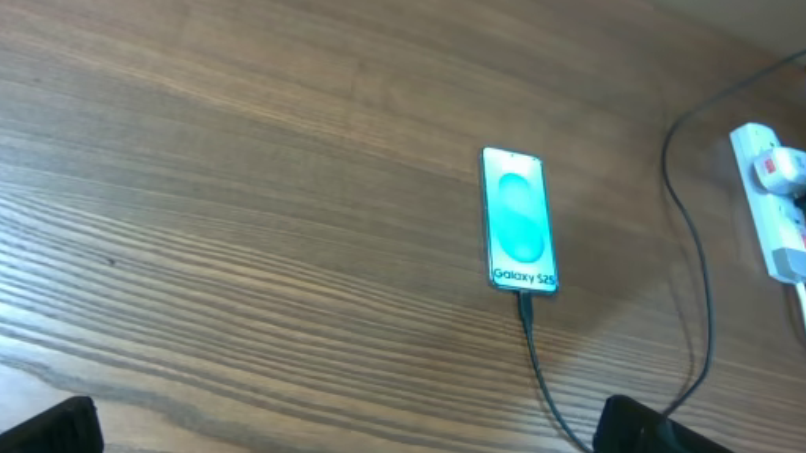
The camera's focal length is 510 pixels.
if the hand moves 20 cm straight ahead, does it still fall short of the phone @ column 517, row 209 Yes.
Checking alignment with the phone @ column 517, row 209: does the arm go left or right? Right.
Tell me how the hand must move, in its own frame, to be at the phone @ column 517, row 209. Right: 15.8 cm, then down: 11.5 cm, then forward: 38.6 cm.
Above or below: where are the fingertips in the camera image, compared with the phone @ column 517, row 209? Below.
